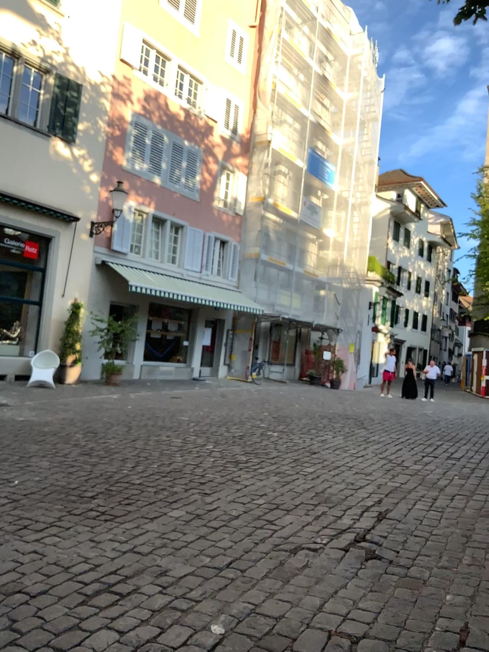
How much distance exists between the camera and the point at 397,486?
4.85 m

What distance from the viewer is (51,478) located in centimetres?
481

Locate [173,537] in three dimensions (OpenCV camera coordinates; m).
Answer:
(-0.45, 1.40, 3.49)

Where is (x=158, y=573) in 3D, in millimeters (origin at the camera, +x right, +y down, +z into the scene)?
(-463, 1374, 2951)

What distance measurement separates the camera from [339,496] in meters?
4.51

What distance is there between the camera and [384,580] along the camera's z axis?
293 cm

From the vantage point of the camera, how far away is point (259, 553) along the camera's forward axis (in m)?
3.27

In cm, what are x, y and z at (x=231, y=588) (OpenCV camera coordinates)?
(-6, 138, 279)

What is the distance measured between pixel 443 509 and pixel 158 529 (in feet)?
7.22

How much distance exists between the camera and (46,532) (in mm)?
3496

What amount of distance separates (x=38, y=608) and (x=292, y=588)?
124cm

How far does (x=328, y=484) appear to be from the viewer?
4.89m

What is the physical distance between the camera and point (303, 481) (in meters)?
4.97

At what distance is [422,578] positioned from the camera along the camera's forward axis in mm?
2979
